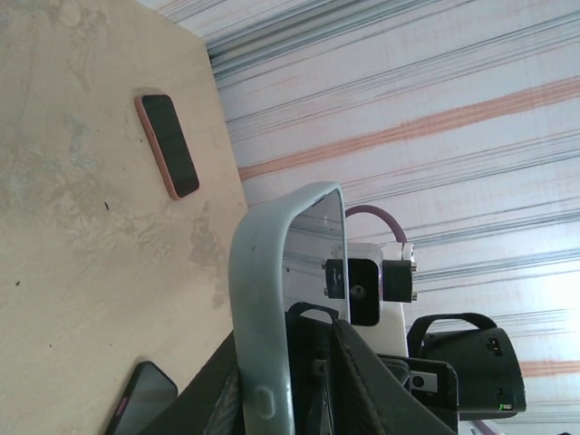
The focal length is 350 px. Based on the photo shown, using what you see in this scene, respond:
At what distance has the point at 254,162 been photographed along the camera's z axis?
31.01 inches

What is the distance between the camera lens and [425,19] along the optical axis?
64.6 centimetres

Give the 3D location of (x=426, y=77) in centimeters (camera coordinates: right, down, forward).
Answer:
(26.5, -26.1, 66.5)

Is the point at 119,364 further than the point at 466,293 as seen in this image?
No

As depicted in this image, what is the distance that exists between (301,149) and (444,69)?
1.020ft

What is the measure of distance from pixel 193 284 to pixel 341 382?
0.458 m

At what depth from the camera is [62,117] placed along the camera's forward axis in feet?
1.161

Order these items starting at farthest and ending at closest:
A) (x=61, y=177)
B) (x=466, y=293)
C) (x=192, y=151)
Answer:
(x=466, y=293) → (x=192, y=151) → (x=61, y=177)

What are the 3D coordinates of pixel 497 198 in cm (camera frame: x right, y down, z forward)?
(40.5, -3.3, 67.1)

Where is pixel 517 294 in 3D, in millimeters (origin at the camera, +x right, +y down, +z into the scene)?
(459, 158, 693)

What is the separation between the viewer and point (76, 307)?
1.075 feet

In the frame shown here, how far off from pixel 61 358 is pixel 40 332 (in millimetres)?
31

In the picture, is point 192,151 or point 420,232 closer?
point 192,151

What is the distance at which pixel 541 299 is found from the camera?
2.240ft

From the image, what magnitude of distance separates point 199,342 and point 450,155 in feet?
1.836

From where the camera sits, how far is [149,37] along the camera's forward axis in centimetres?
52.5

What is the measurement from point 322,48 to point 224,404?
74.4cm

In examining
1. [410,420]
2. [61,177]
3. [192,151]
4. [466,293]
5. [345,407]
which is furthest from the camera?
[466,293]

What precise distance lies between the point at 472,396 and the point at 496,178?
547 millimetres

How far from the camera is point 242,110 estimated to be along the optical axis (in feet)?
2.532

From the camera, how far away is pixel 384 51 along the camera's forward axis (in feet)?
2.214

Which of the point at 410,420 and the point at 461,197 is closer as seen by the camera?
the point at 410,420

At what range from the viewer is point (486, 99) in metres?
0.645
